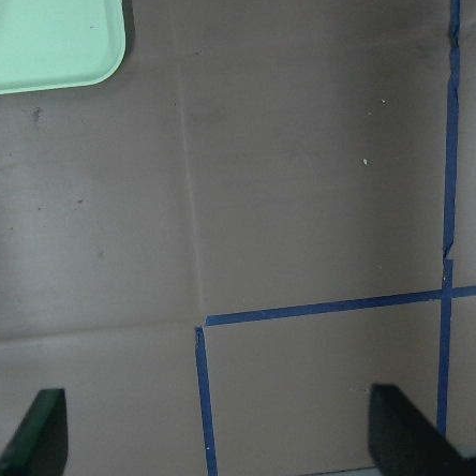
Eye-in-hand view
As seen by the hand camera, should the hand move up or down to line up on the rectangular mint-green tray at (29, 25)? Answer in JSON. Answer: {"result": "up"}
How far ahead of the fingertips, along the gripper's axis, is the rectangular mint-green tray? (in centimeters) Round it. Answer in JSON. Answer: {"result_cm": 25}
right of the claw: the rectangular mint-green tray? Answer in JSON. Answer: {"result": false}
